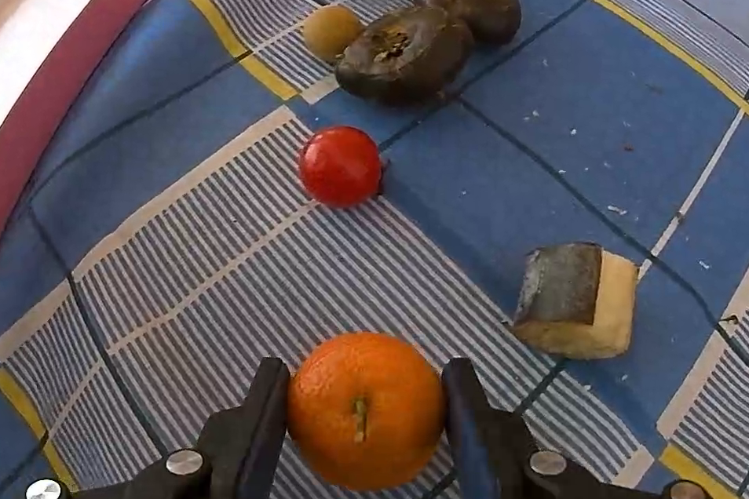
the small red fruit @ <340, 164> breadth (centimeters)	2.6
camera-to-small tan fruit @ <331, 30> distance (centimeters)	17.4
farther from lens, the cut chunk @ <574, 298> or the small red fruit @ <340, 164>	small red fruit
camera range to the tabletop @ <648, 103> (centimeters)	17.2
